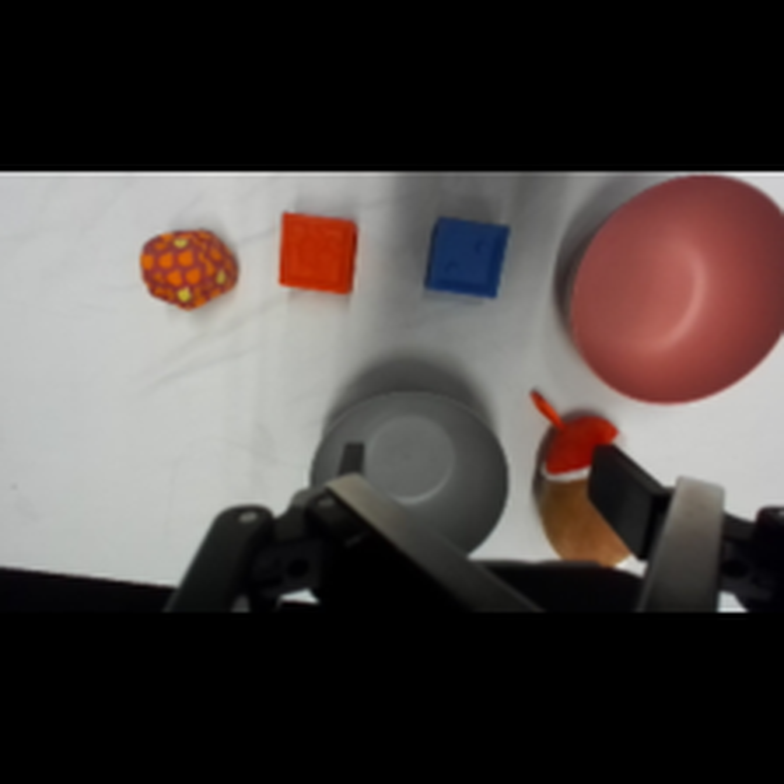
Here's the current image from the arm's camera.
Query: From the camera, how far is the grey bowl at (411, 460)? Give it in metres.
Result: about 0.426 m
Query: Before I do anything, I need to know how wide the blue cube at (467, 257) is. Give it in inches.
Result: about 2.3 in
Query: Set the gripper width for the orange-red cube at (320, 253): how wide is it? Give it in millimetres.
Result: about 58 mm
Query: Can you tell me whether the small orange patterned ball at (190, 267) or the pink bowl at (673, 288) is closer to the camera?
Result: the small orange patterned ball
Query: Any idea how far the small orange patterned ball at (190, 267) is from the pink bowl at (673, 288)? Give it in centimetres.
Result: about 41.9 cm
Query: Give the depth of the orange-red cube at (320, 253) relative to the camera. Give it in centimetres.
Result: about 33.5 cm
